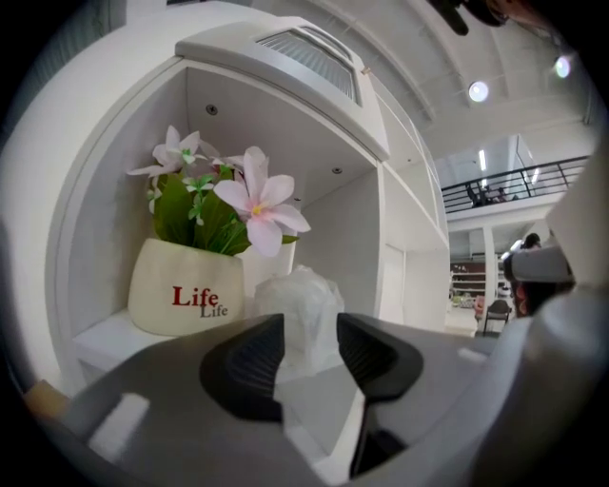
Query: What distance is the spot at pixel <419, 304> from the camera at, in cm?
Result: 60.1 cm.
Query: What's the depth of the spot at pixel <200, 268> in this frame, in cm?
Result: 10.5 cm.
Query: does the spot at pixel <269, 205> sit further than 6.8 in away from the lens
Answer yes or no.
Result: No.
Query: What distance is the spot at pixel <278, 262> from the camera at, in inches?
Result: 12.4 in.
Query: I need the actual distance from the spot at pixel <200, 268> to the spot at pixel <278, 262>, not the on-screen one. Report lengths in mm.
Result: 213 mm.
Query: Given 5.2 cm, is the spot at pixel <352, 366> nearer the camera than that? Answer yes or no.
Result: No.
